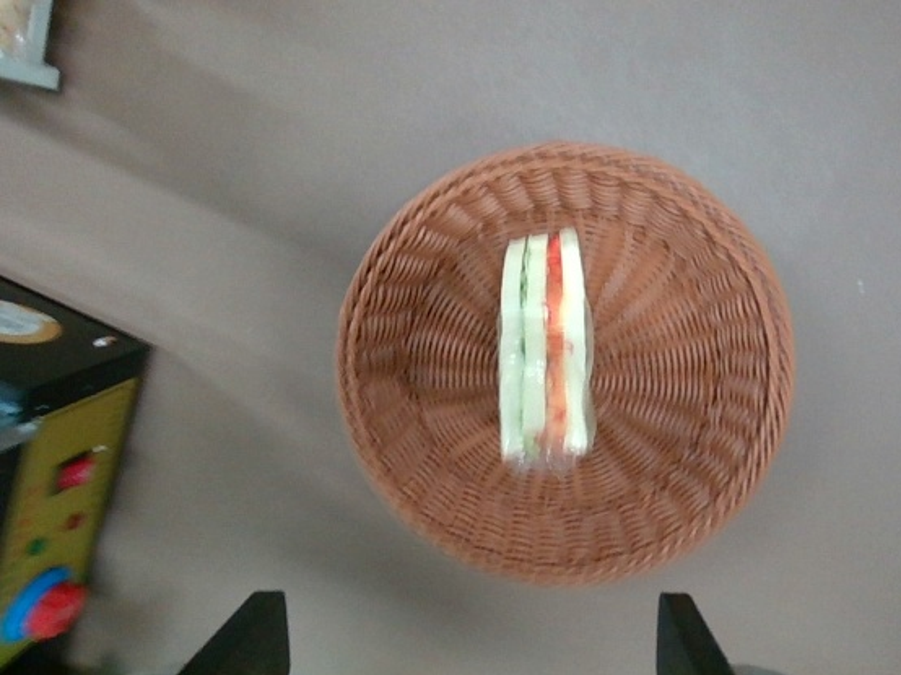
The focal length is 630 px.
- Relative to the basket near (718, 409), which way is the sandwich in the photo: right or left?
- left
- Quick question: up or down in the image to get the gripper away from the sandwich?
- down
